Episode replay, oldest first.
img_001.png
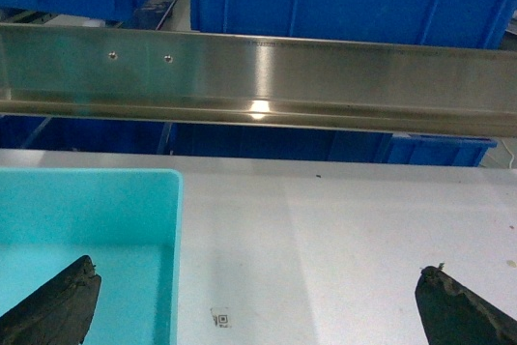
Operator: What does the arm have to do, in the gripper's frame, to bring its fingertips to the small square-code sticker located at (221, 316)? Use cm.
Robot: Left by 1.3 centimetres / down by 21.2 centimetres / forward by 16.6 centimetres
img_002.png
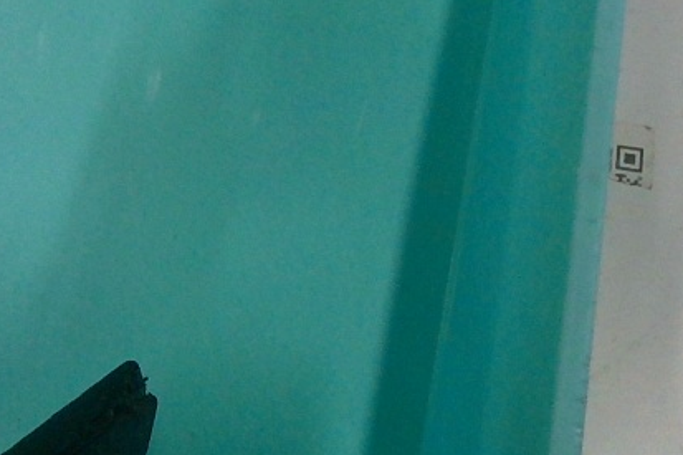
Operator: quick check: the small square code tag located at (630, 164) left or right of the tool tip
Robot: Right
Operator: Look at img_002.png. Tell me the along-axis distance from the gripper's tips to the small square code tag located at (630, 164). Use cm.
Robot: About 10.4 centimetres
